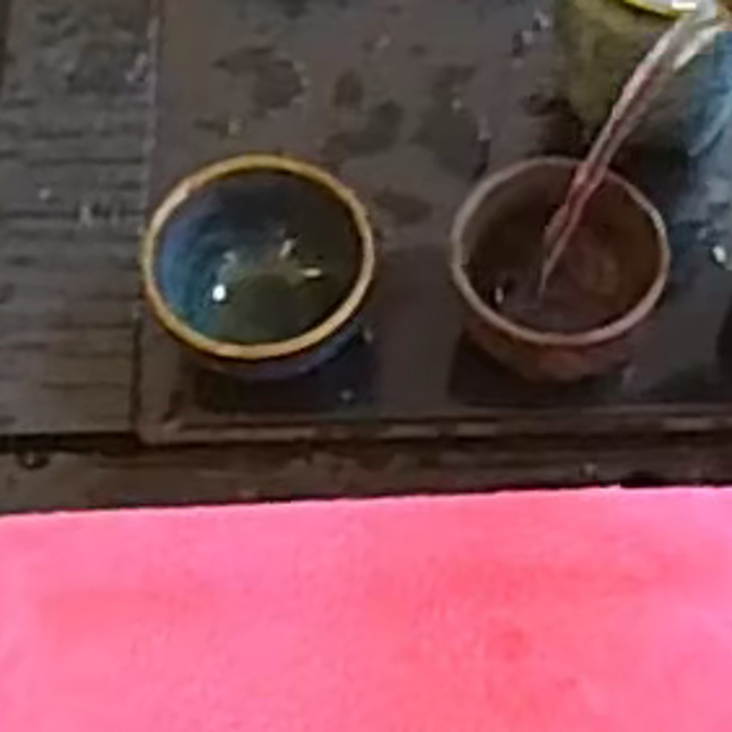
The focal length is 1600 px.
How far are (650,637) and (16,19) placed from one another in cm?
29.5

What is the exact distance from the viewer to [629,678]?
410 mm

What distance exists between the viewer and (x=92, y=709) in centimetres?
41.0

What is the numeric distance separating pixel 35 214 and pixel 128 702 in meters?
0.164

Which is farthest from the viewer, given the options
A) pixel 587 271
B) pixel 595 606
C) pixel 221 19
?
pixel 221 19

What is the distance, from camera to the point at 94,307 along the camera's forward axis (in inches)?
19.10

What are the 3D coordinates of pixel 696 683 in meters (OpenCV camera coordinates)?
(0.086, 0.083, 0.409)

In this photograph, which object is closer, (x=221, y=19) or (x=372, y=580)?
(x=372, y=580)

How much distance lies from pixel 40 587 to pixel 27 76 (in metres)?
0.187

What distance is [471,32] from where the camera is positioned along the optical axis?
53.4 centimetres

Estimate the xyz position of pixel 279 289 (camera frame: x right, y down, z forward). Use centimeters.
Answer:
(-2.5, -2.2, 46.9)

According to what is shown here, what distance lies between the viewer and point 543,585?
0.422 meters

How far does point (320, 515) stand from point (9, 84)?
192mm

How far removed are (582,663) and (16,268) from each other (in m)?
0.207

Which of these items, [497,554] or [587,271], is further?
[587,271]

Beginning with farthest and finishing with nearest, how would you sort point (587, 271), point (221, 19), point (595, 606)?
point (221, 19)
point (587, 271)
point (595, 606)

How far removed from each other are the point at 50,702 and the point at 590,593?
0.141 meters

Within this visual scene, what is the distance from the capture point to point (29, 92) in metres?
0.526

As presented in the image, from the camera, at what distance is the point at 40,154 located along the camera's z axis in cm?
51.2

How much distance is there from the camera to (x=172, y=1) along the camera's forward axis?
0.544 m

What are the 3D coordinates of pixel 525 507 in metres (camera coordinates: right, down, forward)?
(0.043, 0.039, 0.432)

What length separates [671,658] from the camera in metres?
0.412
